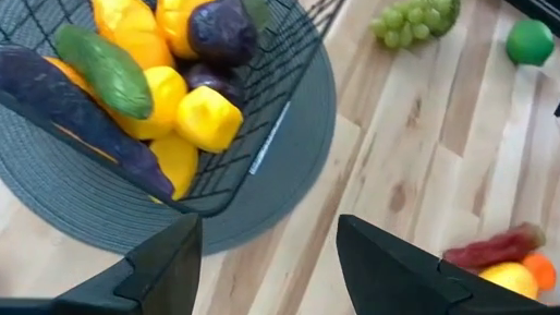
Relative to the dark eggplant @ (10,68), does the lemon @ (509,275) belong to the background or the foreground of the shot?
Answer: the background
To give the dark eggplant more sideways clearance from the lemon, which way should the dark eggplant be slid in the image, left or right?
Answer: left
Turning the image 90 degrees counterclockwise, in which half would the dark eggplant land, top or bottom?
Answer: bottom
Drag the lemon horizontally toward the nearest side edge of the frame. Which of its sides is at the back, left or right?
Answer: left
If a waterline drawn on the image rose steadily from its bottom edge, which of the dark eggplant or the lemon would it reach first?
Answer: the lemon
